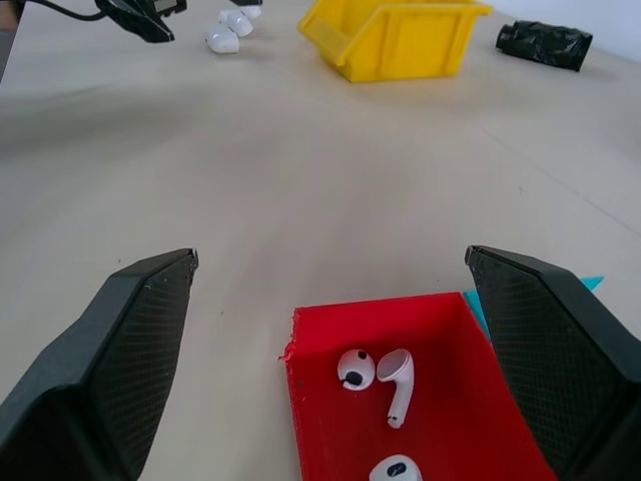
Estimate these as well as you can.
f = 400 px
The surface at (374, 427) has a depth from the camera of 15.7 centimetres.
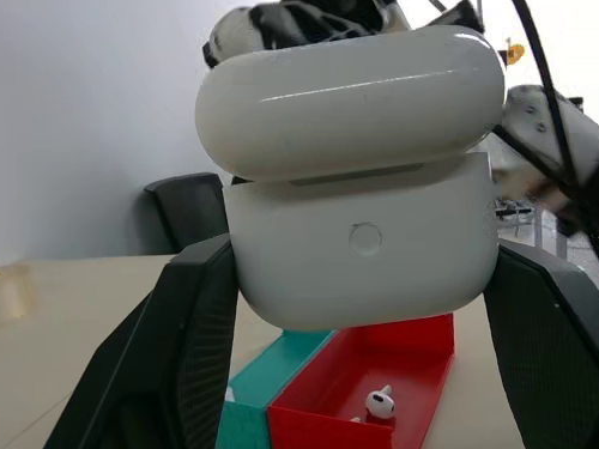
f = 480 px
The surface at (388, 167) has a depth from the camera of 8.4 centimetres.
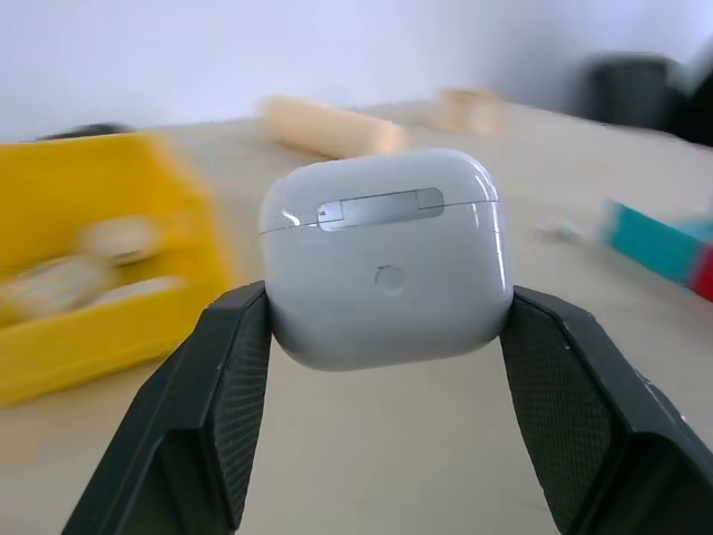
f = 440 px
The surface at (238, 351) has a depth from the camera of 7.3 centimetres.
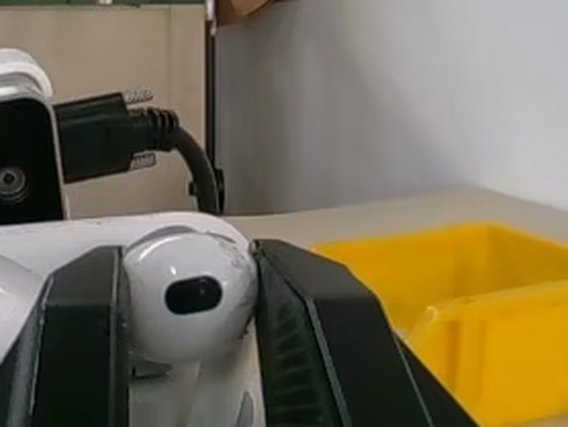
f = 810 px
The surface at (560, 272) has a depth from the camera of 52.3 centimetres.
